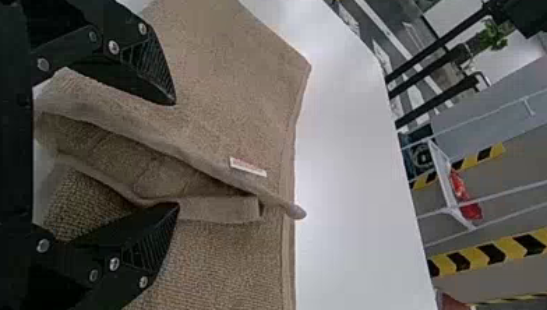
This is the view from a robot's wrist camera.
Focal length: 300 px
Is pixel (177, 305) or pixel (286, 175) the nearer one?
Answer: pixel (177, 305)
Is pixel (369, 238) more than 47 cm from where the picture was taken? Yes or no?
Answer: no
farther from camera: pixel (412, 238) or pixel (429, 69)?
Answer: pixel (429, 69)
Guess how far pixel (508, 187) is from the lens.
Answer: about 177.1 cm
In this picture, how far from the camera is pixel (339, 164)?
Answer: about 37.1 cm
